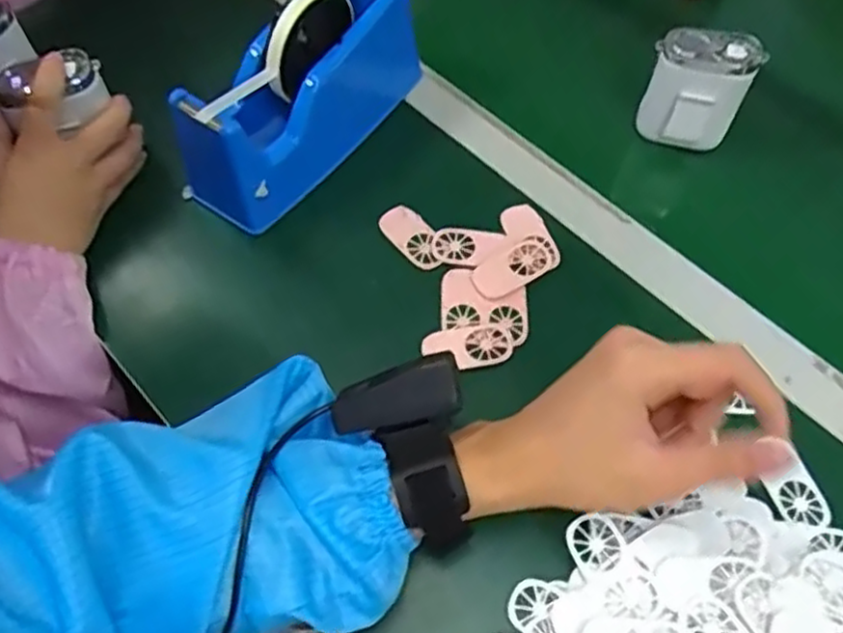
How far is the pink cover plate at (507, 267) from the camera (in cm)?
48.7
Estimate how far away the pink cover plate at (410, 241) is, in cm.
50.5
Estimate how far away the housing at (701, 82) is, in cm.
52.6
